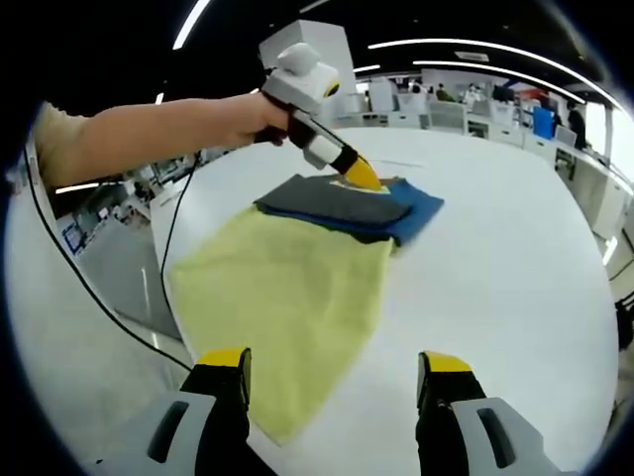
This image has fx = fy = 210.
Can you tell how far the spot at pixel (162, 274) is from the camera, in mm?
326mm
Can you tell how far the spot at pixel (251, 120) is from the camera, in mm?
179mm
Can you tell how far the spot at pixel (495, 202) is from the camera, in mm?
274mm
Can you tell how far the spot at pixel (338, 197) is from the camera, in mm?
367mm
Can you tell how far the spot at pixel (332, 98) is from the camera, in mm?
2444mm
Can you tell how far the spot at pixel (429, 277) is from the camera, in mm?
199mm
